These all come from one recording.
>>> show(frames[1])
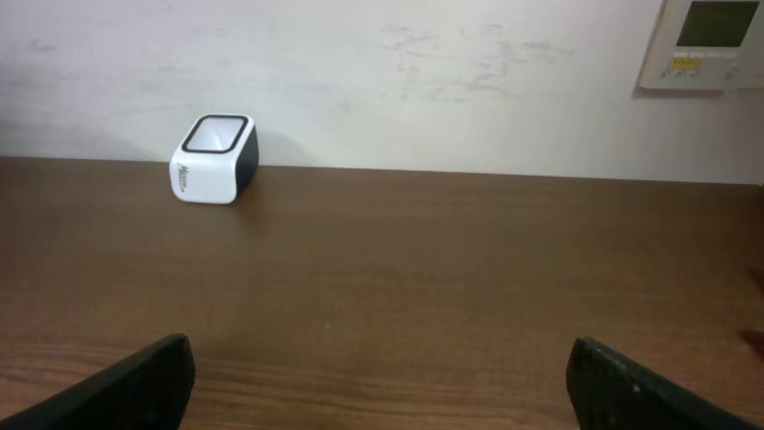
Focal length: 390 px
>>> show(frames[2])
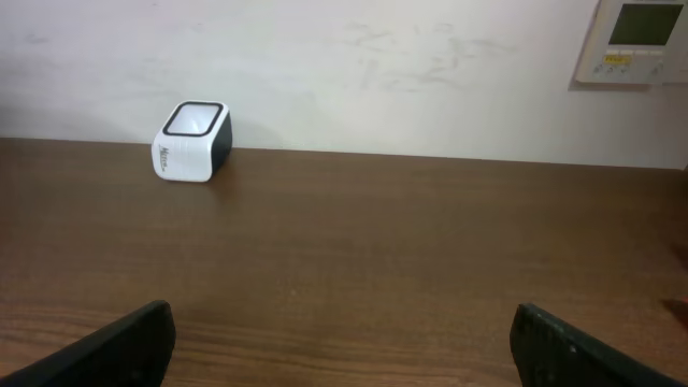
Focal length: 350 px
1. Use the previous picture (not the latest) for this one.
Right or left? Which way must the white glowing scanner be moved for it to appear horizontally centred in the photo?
right
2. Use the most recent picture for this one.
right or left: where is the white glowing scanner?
left
